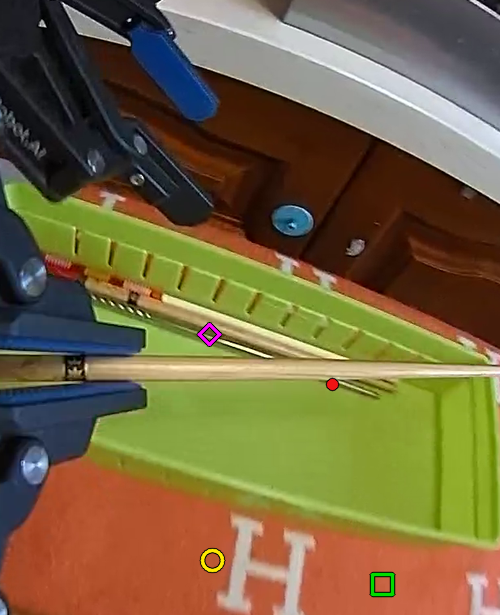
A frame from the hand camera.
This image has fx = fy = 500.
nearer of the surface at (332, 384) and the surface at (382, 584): The surface at (382, 584)
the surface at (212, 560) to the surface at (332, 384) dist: 123 mm
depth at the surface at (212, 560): 207 mm
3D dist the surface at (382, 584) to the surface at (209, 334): 165 mm
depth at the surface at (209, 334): 270 mm
